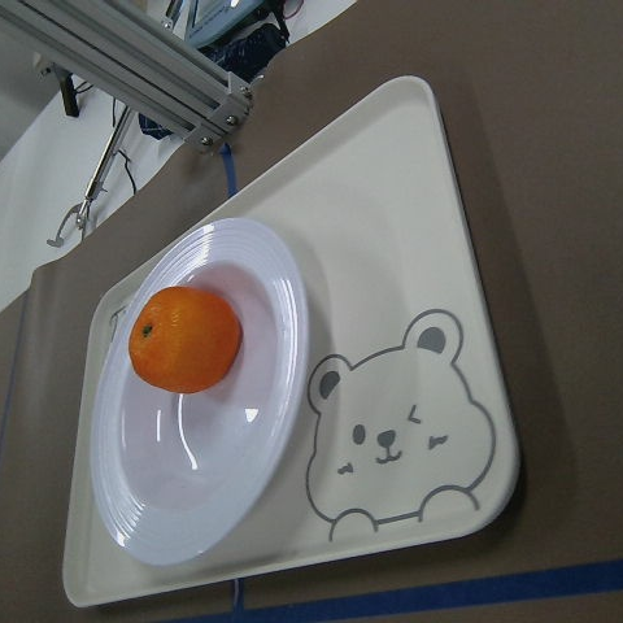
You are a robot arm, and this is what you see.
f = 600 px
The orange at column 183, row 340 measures 6.9 cm across.
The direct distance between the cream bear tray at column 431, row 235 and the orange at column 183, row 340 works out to 16.8 cm.
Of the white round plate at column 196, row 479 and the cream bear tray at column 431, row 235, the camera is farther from the white round plate.
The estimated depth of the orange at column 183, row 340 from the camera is 38.0 cm.
